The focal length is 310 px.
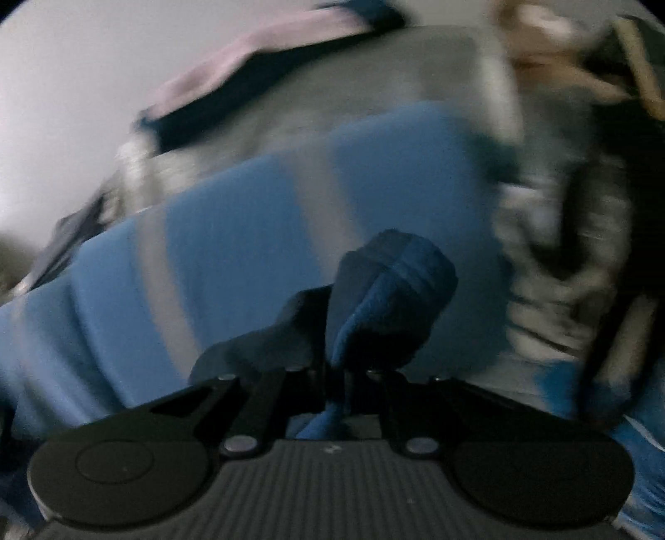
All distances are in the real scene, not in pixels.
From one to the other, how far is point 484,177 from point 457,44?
0.800 feet

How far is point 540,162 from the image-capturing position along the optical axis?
0.866ft

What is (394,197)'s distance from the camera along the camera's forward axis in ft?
0.926

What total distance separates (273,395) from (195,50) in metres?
0.512

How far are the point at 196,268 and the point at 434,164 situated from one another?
0.860 feet

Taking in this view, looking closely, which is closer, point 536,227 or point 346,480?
point 346,480

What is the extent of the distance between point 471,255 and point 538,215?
0.314ft

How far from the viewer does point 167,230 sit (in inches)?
11.46

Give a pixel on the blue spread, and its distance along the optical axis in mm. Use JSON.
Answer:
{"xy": [249, 233], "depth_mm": 287}

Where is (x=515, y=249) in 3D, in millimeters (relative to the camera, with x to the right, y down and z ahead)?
(206, -39, 302)

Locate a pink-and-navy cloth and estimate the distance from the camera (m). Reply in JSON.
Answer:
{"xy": [249, 67], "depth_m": 0.323}

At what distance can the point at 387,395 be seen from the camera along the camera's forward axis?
7.9 centimetres

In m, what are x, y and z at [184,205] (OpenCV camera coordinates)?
(-0.154, -0.082, 0.287)

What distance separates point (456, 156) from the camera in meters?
0.278

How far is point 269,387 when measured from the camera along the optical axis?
8.2cm

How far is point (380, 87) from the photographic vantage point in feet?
1.102

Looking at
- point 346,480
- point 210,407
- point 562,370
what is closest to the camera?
point 346,480

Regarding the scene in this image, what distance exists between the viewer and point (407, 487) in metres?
0.044

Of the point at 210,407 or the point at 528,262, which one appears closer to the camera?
the point at 210,407
